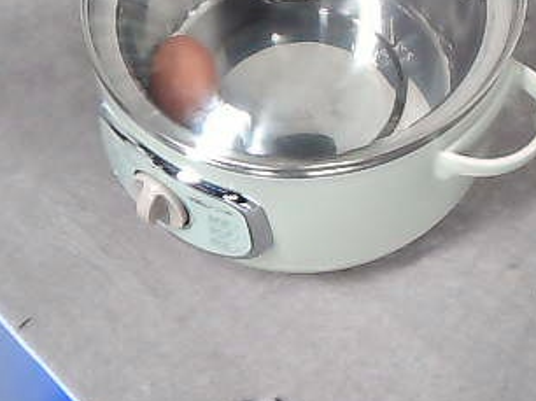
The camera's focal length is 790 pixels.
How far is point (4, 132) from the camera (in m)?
0.567
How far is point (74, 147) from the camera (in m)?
0.559
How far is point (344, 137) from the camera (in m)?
0.499
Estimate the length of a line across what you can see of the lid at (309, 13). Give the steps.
Physical size ≈ 23.4 cm
Opposite edges: (83, 13), (522, 13)
Size in the image = 522 - 83 = 439 px
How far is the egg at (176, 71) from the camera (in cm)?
47.0
